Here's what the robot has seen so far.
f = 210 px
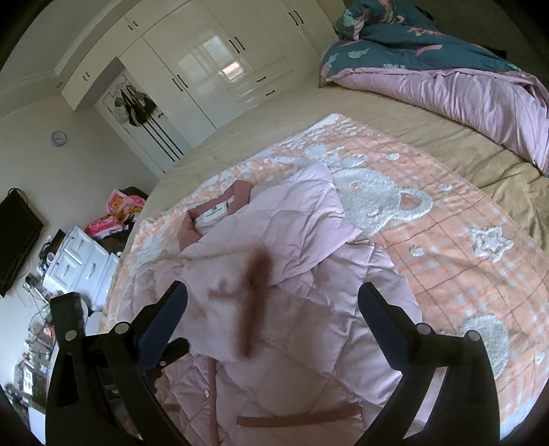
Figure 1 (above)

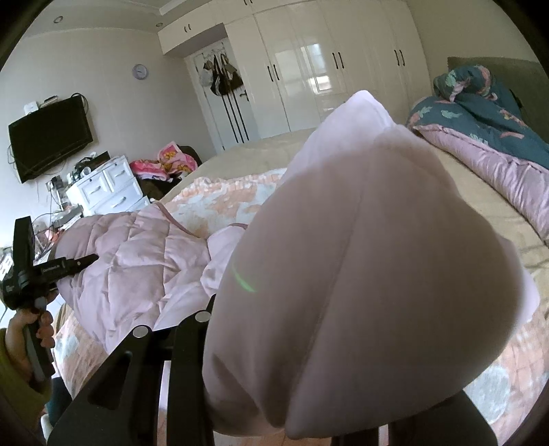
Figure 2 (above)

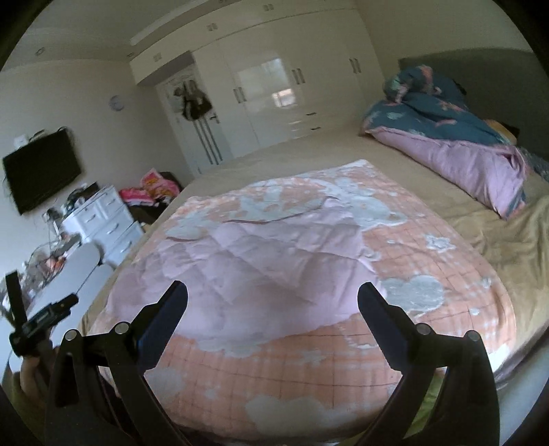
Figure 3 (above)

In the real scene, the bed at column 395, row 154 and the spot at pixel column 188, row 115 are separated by 319 centimeters, point to point.
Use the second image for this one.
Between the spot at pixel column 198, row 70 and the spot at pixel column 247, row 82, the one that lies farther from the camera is the spot at pixel column 198, row 70.
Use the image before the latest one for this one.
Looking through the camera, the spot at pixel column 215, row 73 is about 250 centimeters away.
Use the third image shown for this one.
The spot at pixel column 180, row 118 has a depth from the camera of 298 centimeters.
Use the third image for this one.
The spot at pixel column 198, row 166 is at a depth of 348 centimeters.
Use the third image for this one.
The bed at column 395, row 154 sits 83 centimeters from the camera.
